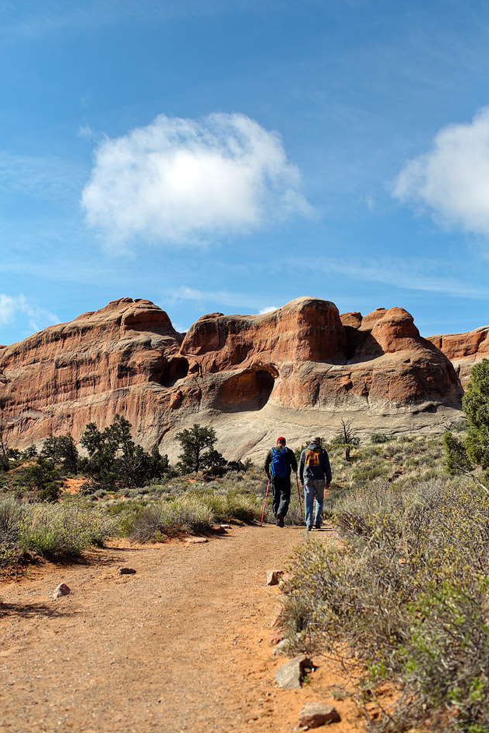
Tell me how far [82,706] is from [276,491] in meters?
8.61

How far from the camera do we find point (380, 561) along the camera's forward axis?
3986mm

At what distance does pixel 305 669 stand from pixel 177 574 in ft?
12.0

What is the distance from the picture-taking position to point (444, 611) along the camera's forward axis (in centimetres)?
281

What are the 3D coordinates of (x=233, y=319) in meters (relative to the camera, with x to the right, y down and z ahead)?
(-1.12, -4.86, 52.88)

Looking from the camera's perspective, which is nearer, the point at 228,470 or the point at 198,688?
the point at 198,688

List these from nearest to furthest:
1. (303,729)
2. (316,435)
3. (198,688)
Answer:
(303,729), (198,688), (316,435)

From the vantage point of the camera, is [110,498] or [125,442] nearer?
[110,498]

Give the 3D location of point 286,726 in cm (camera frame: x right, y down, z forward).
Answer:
(25, 220, 308)

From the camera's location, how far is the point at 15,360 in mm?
65398

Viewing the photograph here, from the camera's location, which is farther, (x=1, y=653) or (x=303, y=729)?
(x=1, y=653)

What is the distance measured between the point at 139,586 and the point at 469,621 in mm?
4775

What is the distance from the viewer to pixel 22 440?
193 feet

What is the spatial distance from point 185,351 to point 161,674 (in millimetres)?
50081

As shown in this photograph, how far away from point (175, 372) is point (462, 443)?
4393 centimetres

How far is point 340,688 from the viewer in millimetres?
3209

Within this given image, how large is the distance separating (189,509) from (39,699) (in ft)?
23.4

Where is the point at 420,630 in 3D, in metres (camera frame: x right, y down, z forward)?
(0.95, 1.43, 2.75)

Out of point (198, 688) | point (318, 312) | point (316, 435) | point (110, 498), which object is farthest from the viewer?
point (318, 312)

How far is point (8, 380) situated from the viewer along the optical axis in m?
63.4

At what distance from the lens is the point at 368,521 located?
516cm

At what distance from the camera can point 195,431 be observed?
3497 cm

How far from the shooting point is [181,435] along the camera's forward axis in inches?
1437
